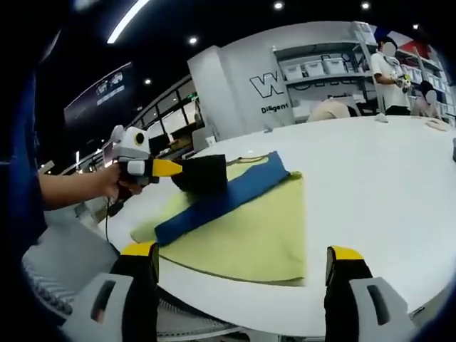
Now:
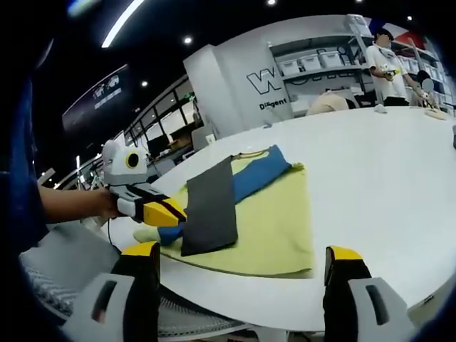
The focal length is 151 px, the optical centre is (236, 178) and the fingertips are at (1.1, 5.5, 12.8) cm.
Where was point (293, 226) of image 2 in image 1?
[288, 234]
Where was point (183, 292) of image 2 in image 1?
[180, 295]
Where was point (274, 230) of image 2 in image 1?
[270, 238]
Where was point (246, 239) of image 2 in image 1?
[242, 245]
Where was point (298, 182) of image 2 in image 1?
[296, 190]
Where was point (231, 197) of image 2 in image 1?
[229, 202]
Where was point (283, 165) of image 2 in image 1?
[282, 173]
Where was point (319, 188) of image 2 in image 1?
[316, 198]
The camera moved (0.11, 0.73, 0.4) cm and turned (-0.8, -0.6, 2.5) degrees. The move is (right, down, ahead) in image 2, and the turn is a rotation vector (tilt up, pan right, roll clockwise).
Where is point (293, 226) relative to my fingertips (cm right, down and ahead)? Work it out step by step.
Match in image 1: (288, 234)
Lens distortion: small
With the camera's turn undone = (288, 234) rotated by (0.8, 0.6, -2.5) degrees = (292, 229)
Disparity in y = 229 - 226 = 3 px, too small to triangulate
Depth by eye: about 17.7 cm
Right of the camera: about 7.3 cm
Down from the camera: about 6.2 cm
Offset = (right, down, depth) - fingertips = (7.3, 6.2, 17.7) - (1.1, 5.5, 12.8) = (6.2, 0.7, 4.9) cm
Between the fingers? no
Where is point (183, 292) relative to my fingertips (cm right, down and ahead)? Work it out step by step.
Match in image 1: (180, 295)
Lens distortion: too large to triangulate
Depth by eye: about 13.6 cm
Right of the camera: about -6.5 cm
Down from the camera: about 13.9 cm
Offset = (right, down, depth) - fingertips = (-6.5, 13.9, 13.6) - (1.1, 5.5, 12.8) = (-7.6, 8.4, 0.8) cm
Between the fingers? no
